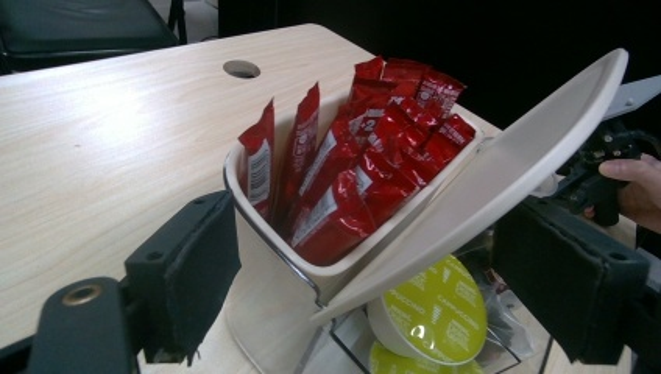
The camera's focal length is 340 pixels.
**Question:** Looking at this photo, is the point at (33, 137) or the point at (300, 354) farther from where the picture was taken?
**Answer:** The point at (33, 137)

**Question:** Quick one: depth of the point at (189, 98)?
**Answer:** About 0.384 m

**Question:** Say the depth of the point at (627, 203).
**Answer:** About 0.365 m

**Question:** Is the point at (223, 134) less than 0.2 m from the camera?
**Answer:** No

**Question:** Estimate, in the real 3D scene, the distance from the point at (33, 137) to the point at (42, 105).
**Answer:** About 0.049 m

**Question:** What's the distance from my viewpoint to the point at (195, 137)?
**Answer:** About 0.342 m

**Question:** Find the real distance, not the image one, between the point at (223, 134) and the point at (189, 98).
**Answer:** About 0.072 m

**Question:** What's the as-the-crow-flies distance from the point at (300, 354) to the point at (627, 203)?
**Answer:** About 0.405 m

